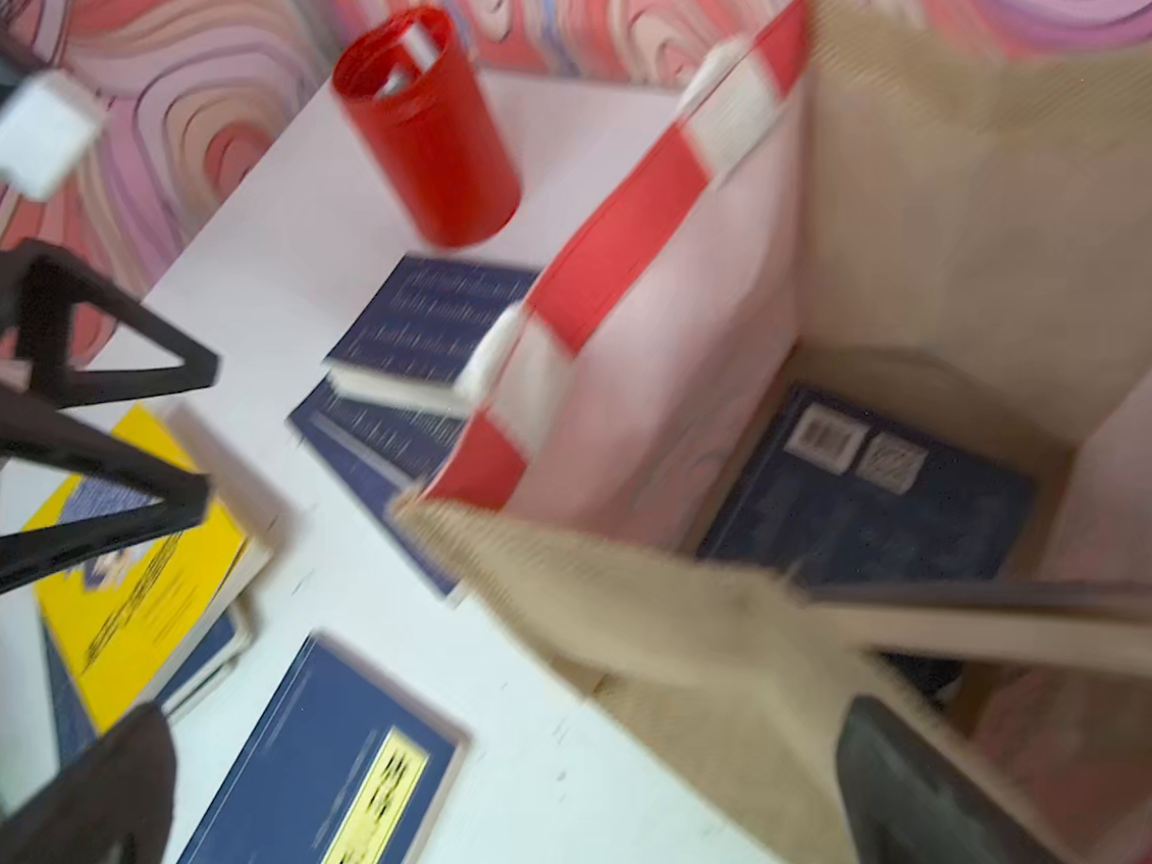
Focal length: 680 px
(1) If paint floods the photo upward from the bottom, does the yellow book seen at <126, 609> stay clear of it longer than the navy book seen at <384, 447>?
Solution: no
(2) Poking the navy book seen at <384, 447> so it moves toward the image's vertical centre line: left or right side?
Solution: left
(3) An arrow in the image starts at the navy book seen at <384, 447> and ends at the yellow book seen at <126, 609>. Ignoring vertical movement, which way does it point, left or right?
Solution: left
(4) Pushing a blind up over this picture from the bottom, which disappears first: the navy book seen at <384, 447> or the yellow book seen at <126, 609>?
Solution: the yellow book
